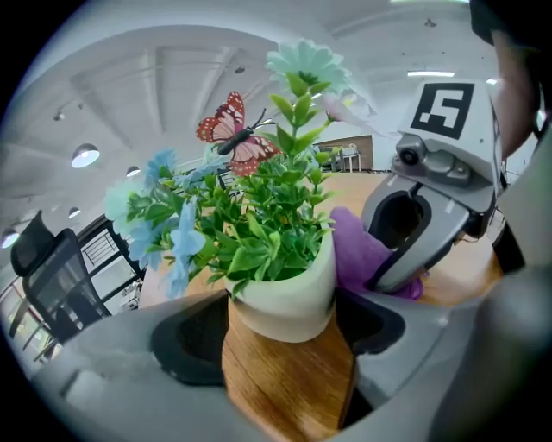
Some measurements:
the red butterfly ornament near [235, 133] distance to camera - 66 mm
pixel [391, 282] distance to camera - 82 mm
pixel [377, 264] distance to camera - 88 mm
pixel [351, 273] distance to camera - 94 mm
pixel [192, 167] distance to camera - 4804 mm
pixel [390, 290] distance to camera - 84 mm
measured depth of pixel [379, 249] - 87 mm
